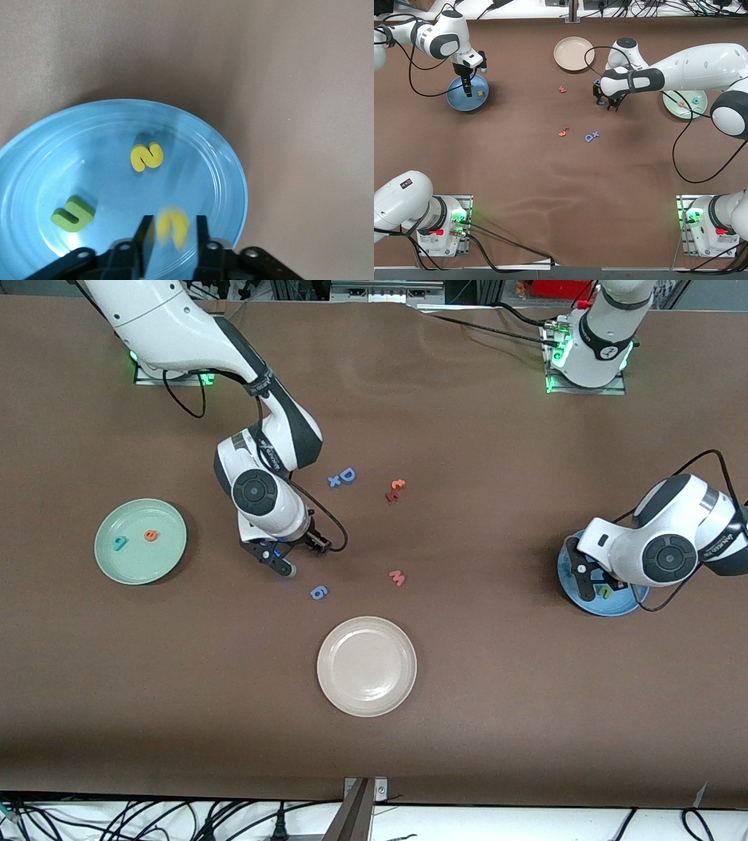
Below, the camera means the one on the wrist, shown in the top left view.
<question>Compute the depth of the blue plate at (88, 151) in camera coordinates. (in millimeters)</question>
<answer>Around 162mm</answer>
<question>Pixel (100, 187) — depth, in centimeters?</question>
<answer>Around 17.3cm</answer>
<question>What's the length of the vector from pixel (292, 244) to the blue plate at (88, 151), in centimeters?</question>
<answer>Around 25.0cm</answer>
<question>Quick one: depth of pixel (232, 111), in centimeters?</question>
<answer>Around 19.1cm</answer>
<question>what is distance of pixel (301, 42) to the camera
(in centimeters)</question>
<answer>Around 19.0cm</answer>
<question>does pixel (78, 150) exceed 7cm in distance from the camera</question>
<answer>Yes</answer>
